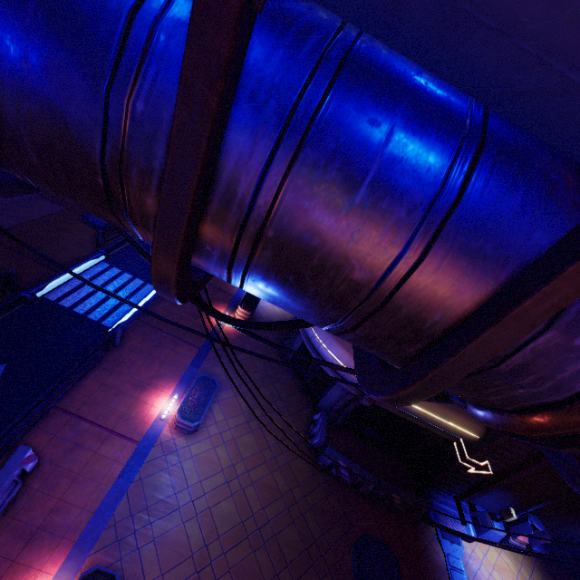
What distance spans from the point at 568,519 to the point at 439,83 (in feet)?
70.7

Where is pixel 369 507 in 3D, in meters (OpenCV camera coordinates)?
(3.36, 9.23, 12.28)

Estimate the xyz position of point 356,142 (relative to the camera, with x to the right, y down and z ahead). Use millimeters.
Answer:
(281, -620, 1222)

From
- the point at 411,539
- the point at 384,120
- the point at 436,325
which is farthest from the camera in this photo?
the point at 411,539

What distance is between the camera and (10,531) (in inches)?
302

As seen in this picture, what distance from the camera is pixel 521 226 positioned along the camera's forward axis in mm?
1296

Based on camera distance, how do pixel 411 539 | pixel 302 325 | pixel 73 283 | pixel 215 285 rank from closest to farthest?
pixel 302 325 < pixel 411 539 < pixel 73 283 < pixel 215 285

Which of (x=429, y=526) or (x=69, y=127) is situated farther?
(x=429, y=526)

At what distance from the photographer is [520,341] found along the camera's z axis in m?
1.45

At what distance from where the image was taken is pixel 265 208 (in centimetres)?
133

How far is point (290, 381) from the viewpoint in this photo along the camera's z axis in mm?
15555

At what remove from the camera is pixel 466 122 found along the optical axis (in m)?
1.32

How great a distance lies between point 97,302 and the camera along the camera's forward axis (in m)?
14.3

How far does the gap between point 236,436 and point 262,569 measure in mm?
4231

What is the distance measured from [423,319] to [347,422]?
14.9 metres

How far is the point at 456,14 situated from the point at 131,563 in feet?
40.6

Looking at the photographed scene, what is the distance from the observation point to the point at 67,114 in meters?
1.27

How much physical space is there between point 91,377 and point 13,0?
13.1m

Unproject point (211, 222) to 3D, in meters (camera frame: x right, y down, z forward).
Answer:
(-0.39, -0.33, 1.42)

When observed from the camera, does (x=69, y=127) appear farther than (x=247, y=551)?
No

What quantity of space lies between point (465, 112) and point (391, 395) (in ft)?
4.94

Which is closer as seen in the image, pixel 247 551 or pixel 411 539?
pixel 247 551

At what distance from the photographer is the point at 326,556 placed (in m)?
10.3
